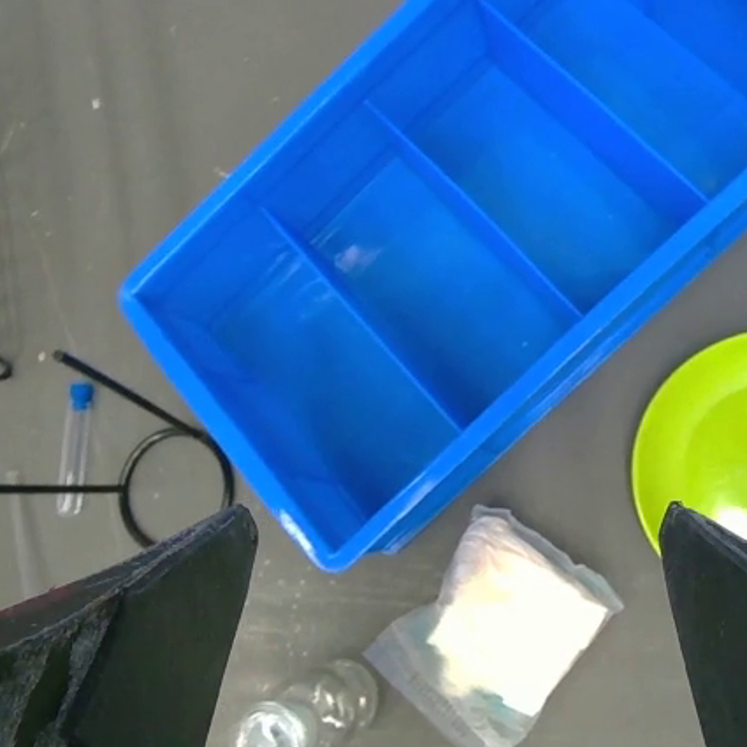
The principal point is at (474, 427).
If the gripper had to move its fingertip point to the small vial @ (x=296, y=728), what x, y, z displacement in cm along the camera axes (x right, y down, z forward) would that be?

-7.8, 11.7, 16.3

